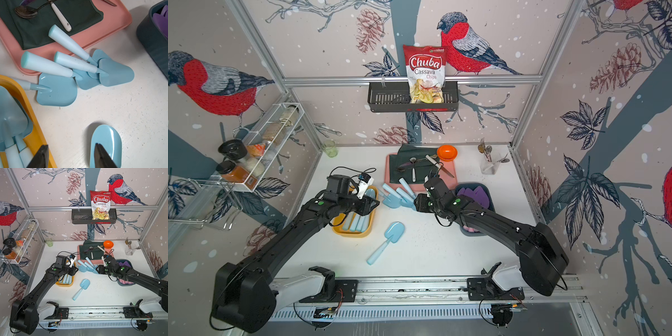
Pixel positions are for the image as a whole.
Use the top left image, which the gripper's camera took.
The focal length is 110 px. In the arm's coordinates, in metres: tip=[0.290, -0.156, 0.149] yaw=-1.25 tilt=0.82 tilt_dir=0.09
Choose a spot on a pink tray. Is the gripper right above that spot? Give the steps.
Pink tray: pixel (115, 22)
Spot straight below the gripper: (55, 136)
Error right in the picture ≈ 0.174 m
Error up in the picture ≈ 0.307 m
Picture right, in the arm's axes = (cos(yaw), sin(yaw)) = (cos(-1.25), sin(-1.25)) = (0.315, -0.949)
Picture up, in the arm's axes = (-sin(yaw), cos(yaw)) = (0.949, 0.315)
Move = error right × picture right + error up × picture up = 0.174 × (0.315, -0.949) + 0.307 × (0.949, 0.315) = (0.346, -0.068) m
Goal = tip + move = (0.290, -0.156) + (0.346, -0.068) = (0.636, -0.224) m
Distance to move = √(0.346² + (-0.068)²) = 0.353 m
Lined up (within 0.02 m)? 0.353 ≥ 0.02, so no
